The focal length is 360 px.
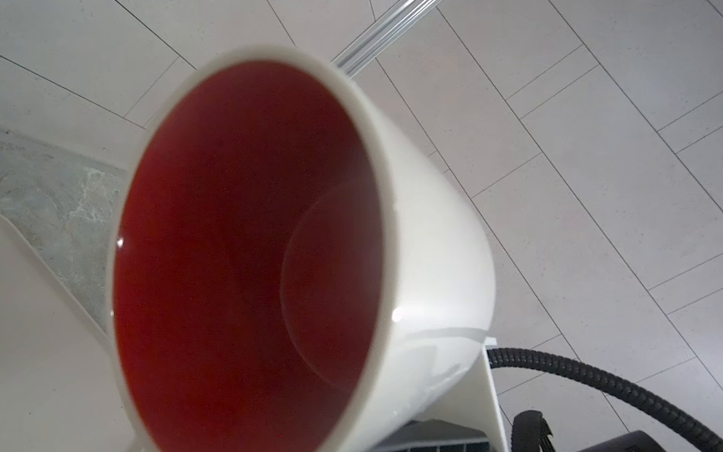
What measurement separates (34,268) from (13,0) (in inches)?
9.66

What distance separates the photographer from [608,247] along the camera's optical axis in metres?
0.632

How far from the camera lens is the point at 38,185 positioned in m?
0.365

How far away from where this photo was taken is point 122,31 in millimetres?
405

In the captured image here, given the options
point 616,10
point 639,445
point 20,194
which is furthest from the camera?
point 616,10

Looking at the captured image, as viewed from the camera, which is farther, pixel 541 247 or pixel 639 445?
pixel 541 247

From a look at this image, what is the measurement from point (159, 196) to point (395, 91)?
2.192ft

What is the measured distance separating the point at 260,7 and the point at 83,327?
0.448m

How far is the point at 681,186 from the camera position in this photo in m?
0.629

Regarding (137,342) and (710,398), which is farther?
(710,398)

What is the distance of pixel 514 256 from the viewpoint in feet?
2.128

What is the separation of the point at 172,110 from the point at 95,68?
0.473 meters

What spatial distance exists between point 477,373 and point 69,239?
0.438m

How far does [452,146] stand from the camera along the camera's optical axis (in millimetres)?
683

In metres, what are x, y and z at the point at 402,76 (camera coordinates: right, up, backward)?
(0.063, 0.247, -0.709)

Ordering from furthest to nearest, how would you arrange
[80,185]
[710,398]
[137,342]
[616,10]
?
1. [616,10]
2. [710,398]
3. [80,185]
4. [137,342]

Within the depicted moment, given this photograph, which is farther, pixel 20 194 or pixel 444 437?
pixel 20 194

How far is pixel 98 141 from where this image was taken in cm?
49.3

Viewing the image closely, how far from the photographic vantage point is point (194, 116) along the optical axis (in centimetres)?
7.8

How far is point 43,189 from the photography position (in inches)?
14.57

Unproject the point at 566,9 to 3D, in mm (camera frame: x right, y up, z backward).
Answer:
(302, 306, -677)

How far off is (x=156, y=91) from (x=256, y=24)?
171mm

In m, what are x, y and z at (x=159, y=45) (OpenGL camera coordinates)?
(-0.263, 0.220, -0.450)
